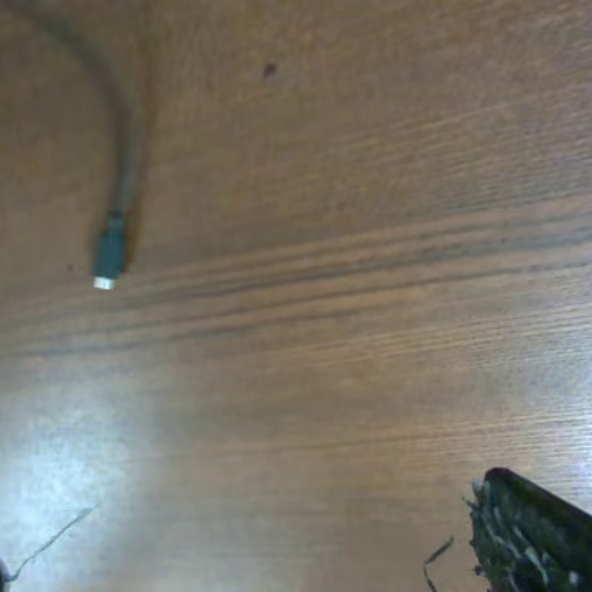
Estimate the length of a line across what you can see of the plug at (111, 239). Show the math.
Real size ≈ 4.0 cm
Endpoints: (106, 289), (114, 212)
Size in pixels = √((114 − 106)² + (289 − 212)²) = 77 px
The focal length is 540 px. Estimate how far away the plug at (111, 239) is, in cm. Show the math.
Depth = focal length × real size / size in pixels = 540 × 4.0 / 77 = 28.1 cm
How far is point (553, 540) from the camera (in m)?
0.072
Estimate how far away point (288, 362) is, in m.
0.263
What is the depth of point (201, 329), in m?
0.270
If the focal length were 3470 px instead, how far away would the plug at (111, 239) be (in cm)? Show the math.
Depth = focal length × real size / size in pixels = 3470 × 4.0 / 77 = 180.3 cm
